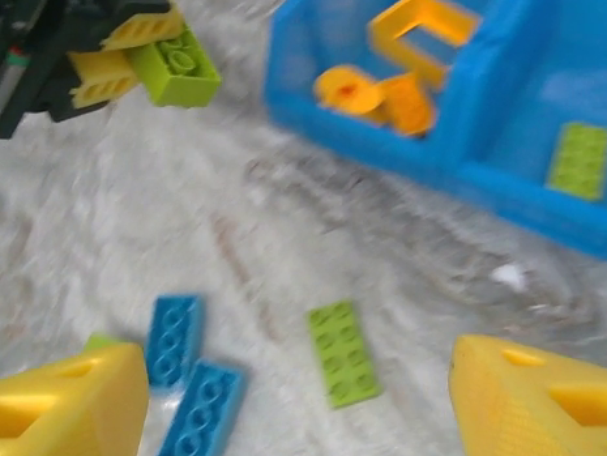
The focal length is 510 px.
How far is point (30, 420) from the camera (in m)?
0.071
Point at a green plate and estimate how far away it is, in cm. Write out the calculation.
Pixel: (342, 353)
Edges: (327, 306), (357, 403)
Apparent size = √((357 − 327)² + (403 − 306)²) = 102 px
Actual size ≈ 6.3 cm
Depth = focal length × actual size / apparent size = 510 × 6.3 / 102 = 31.5 cm
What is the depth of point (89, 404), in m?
0.071
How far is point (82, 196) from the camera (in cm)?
46.0
